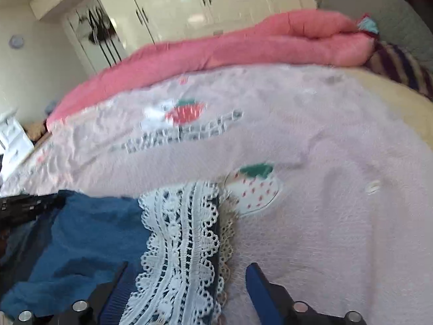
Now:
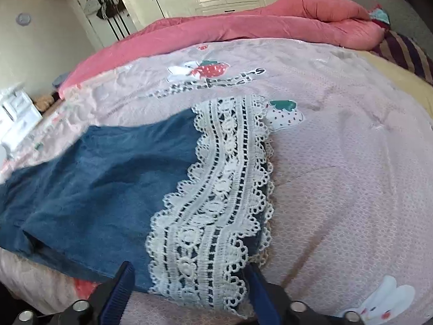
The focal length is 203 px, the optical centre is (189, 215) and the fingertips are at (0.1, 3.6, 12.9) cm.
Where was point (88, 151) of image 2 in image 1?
[57, 220]
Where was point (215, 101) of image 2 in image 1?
[162, 193]
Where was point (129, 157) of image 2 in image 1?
[87, 245]
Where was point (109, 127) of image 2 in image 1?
[77, 193]
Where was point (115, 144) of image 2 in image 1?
[78, 221]
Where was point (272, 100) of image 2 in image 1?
[244, 165]
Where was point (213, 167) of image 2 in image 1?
[160, 279]
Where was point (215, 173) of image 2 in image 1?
[162, 287]
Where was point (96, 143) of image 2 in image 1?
[63, 212]
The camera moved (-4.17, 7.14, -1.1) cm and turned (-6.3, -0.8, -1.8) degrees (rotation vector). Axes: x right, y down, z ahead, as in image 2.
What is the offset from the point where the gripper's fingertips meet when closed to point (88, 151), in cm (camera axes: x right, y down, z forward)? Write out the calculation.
Match in image 1: (57, 220)
Lens distortion: too large to triangulate
Estimated depth ≈ 26.9 cm
Right of the camera ≈ -15.4 cm
Down from the camera ≈ -9.6 cm
From the fingertips = (right, down, depth) - fingertips = (-15.4, -9.6, 26.9) - (0.1, 3.6, 12.9) = (-15.5, -13.2, 14.0) cm
Between the fingers? no
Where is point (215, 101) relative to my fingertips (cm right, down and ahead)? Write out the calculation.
Match in image 1: (162, 193)
Lens distortion: too large to triangulate
Estimated depth ≈ 17.6 cm
Right of the camera ≈ 2.6 cm
Down from the camera ≈ -11.2 cm
From the fingertips = (right, down, depth) - fingertips = (2.6, -11.2, 17.6) - (0.1, 3.6, 12.9) = (2.5, -14.8, 4.7) cm
Between the fingers? no
